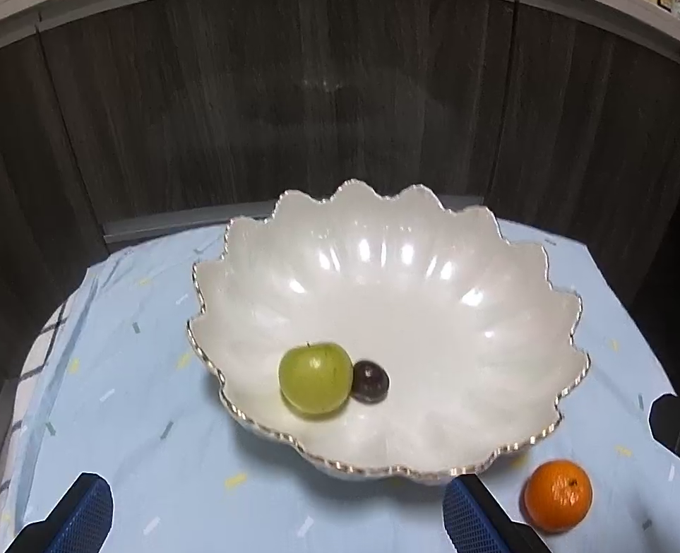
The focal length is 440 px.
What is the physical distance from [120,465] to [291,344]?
15.7cm

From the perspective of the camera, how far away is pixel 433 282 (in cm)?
38.6

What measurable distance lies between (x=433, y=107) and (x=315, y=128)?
6.26 inches

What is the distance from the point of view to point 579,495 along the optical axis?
8.28 inches

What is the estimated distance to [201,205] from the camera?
1.923ft

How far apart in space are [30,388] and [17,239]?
1.288 ft

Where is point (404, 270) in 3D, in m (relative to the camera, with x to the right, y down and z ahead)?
(0.058, -0.006, 0.392)

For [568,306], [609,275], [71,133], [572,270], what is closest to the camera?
[568,306]

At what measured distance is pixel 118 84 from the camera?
452 mm

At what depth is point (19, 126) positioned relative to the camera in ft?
1.452

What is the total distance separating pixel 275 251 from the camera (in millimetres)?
365

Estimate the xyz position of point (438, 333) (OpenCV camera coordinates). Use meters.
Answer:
(0.081, 0.044, 0.347)

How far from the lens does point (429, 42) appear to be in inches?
19.07

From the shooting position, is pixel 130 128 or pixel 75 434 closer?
pixel 75 434

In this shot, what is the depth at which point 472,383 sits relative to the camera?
1.011 ft

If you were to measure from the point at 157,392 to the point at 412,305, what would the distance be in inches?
8.66

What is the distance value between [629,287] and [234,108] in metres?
0.802

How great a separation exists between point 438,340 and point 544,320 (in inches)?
3.46

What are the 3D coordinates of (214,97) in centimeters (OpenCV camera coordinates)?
(-14.5, -22.9, 49.3)

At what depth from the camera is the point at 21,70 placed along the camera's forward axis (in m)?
0.398

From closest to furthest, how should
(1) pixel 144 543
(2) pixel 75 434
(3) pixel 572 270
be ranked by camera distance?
(1) pixel 144 543, (2) pixel 75 434, (3) pixel 572 270

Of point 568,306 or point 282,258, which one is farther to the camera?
point 282,258
